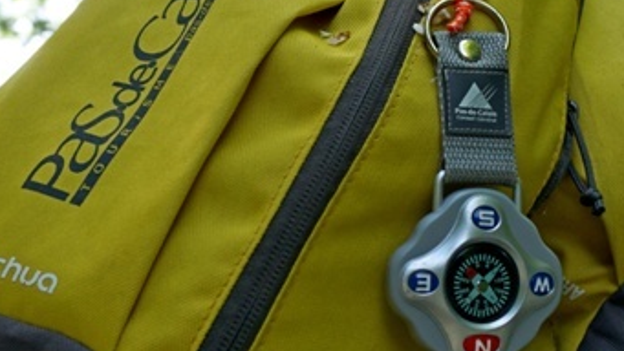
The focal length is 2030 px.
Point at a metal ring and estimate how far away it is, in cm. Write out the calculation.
Position in the image: (451, 4)
Edges: (423, 21), (502, 17)
Span in the image = √((502 - 423)² + (21 - 17)²) = 79 px
Real span ≈ 2.4 cm
Depth = focal length × real span / span in the image = 2030 × 2.4 / 79 = 61.7 cm
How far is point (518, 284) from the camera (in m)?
0.61
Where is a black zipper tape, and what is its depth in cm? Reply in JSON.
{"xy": [310, 187], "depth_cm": 59.1}
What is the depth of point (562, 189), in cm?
66.0
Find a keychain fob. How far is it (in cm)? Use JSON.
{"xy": [474, 280], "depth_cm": 59.8}
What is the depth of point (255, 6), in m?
0.62
